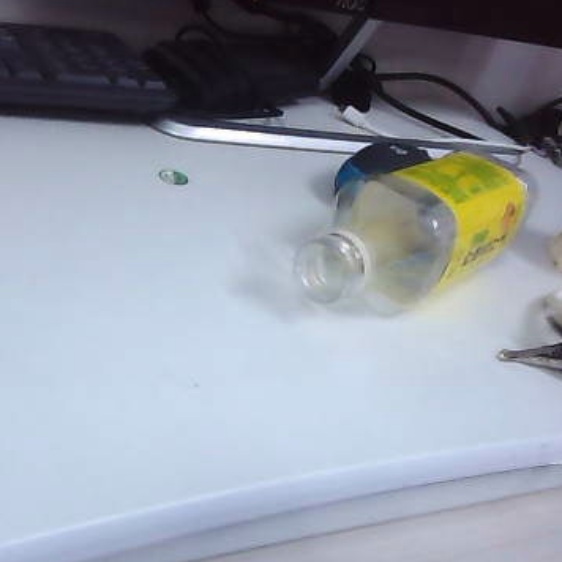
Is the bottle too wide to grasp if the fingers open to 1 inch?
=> yes
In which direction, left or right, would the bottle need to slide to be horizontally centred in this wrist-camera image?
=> left
